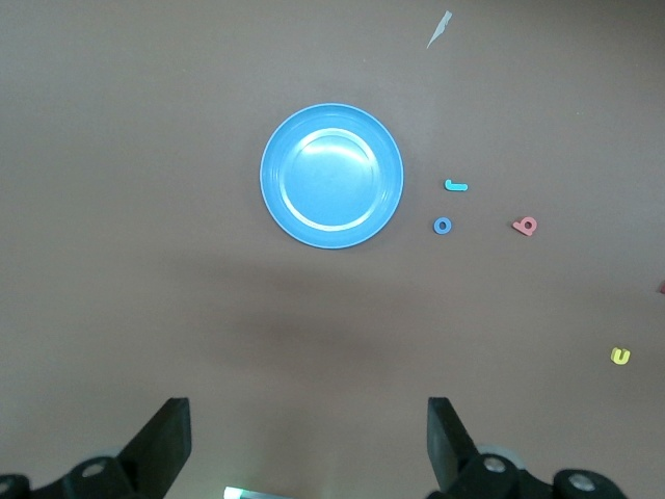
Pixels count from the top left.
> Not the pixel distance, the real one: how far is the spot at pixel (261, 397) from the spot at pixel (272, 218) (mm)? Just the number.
284
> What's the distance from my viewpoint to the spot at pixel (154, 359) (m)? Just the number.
0.623
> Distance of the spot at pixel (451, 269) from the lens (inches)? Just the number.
23.8
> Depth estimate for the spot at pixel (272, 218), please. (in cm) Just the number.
58.6
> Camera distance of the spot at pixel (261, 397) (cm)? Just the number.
63.6
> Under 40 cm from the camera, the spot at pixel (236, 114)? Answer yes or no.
No.
